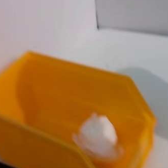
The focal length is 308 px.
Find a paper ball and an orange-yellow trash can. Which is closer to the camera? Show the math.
Paper ball: pixel (97, 136), depth ≈ 42.5 cm
Orange-yellow trash can: pixel (34, 117), depth ≈ 53.2 cm
Depths: 42.5 < 53.2
Closer: paper ball
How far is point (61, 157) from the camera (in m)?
0.357
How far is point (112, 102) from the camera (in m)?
0.440
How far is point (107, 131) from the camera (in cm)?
43.2
